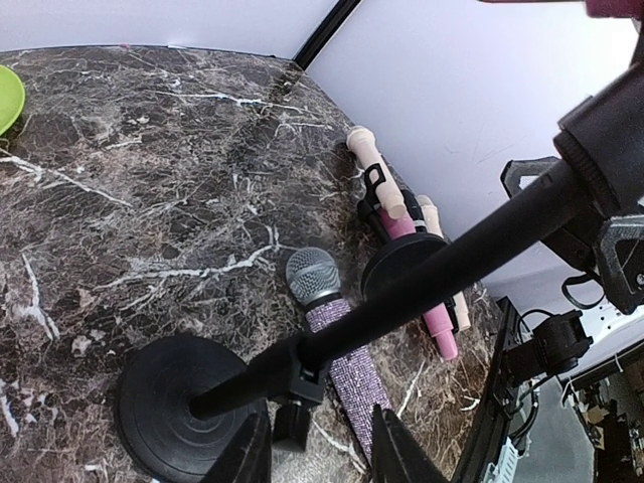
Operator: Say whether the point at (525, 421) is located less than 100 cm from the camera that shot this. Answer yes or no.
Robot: yes
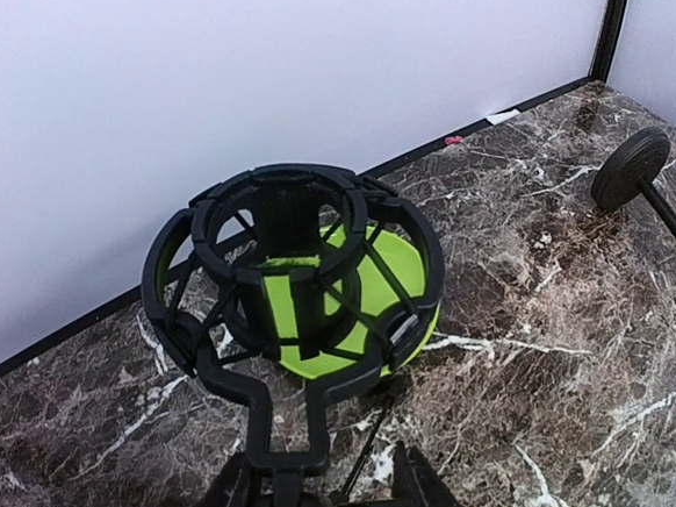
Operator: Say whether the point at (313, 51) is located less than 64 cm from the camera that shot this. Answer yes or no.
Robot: yes
